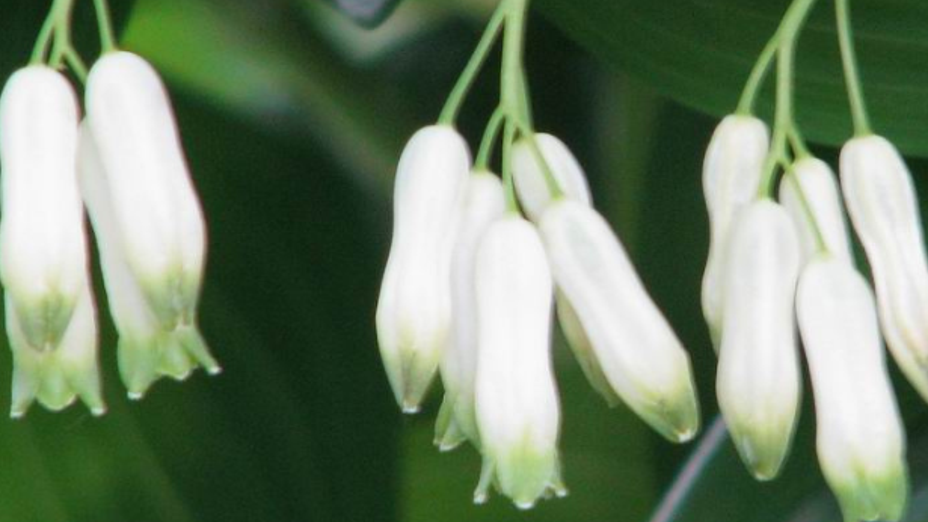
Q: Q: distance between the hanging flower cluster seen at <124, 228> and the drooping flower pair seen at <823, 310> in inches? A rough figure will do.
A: 2 in
